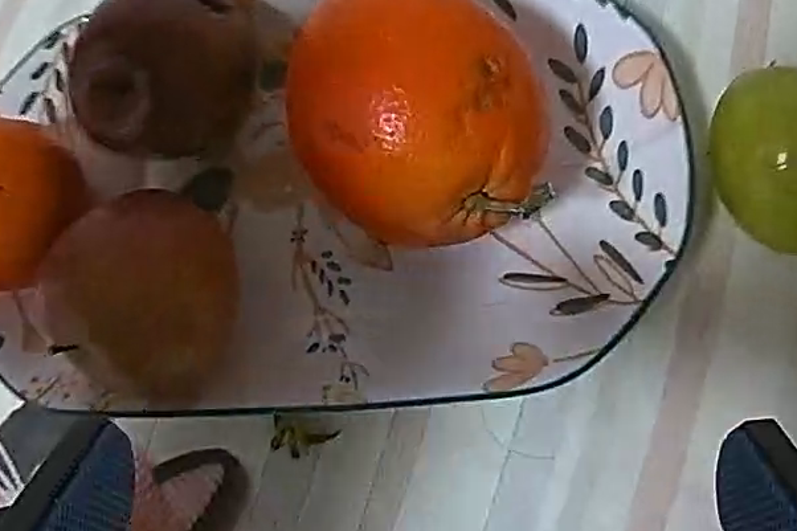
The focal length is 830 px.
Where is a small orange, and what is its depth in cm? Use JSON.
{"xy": [416, 103], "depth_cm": 21.5}
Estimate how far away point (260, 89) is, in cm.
28.4
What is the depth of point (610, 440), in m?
0.257
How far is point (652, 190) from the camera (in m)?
0.259
